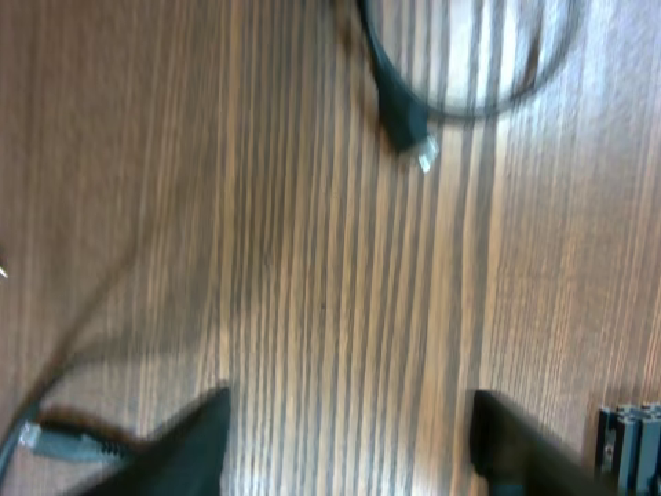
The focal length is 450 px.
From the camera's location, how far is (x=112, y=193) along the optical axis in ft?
0.690

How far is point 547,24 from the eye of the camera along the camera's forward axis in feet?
0.777

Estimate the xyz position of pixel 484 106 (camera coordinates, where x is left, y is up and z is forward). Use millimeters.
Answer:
(-83, 76, 235)

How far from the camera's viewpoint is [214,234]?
219 millimetres

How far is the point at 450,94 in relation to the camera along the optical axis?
0.232 metres

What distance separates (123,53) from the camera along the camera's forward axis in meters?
0.206

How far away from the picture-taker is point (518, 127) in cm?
23.9

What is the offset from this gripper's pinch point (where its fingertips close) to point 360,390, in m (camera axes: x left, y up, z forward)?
(-0.011, -0.041, 0.143)

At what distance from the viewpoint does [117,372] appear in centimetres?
21.8

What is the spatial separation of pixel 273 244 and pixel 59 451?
139 mm

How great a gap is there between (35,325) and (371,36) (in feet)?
0.685

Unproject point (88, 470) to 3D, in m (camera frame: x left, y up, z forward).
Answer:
(0.115, -0.107, 0.219)

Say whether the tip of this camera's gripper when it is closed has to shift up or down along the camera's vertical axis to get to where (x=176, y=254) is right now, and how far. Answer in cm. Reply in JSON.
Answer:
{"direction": "up", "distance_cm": 3.2}

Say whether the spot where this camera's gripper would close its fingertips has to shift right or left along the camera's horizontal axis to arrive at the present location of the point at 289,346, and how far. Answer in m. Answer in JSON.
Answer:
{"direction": "left", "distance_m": 0.026}

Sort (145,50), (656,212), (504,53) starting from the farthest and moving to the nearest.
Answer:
(656,212), (504,53), (145,50)

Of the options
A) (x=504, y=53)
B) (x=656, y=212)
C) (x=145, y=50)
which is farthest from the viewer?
(x=656, y=212)

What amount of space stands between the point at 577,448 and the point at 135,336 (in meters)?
0.262

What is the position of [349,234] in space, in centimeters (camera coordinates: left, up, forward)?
(-1.0, 0.7, 22.9)

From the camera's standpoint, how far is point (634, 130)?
252mm

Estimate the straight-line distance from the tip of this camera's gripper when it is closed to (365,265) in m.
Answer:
0.141

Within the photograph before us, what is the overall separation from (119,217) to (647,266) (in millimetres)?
298

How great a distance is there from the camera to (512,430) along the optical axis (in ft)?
0.240

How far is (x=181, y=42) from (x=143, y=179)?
0.066m

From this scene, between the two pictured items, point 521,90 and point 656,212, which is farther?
point 656,212

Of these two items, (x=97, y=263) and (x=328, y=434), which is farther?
(x=328, y=434)

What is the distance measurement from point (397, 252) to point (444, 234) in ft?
0.091
